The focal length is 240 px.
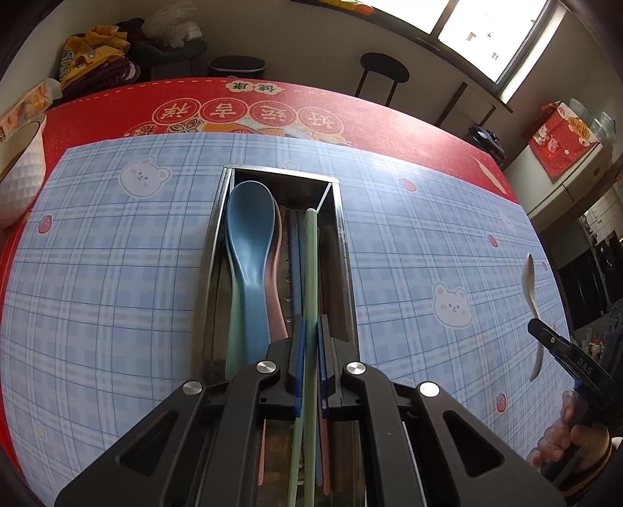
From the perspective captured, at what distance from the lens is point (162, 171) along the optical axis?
0.663 ft

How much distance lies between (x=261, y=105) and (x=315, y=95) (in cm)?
12.0

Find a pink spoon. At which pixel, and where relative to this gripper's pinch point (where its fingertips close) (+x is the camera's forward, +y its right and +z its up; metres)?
[278,312], offset (0.020, -0.019, 0.001)

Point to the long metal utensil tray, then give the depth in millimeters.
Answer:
(210, 250), 138 millimeters

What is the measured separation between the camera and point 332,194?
0.617 feet

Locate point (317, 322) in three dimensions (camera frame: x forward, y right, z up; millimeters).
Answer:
(118, 4, -32)

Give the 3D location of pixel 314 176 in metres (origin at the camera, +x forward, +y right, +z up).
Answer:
(0.191, 0.004, 0.068)

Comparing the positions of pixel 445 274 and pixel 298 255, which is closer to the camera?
pixel 298 255

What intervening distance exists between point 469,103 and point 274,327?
1676 millimetres

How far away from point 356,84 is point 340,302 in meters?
1.21

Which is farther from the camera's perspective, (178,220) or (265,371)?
(178,220)

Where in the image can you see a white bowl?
(18, 172)

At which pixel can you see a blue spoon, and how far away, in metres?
(251, 242), 0.165 metres

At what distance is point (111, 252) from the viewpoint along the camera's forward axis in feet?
0.50

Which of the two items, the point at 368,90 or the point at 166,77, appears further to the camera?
the point at 368,90

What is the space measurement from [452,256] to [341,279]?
0.18m

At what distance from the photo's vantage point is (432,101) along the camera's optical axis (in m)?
1.04

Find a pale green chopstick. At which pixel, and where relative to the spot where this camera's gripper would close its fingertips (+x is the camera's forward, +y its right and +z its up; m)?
(310, 265), offset (0.004, 0.001, 0.031)

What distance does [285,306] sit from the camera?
0.17 meters

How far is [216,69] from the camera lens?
636 mm

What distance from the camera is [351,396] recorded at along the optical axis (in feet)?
0.23

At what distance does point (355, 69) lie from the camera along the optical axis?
2.841ft
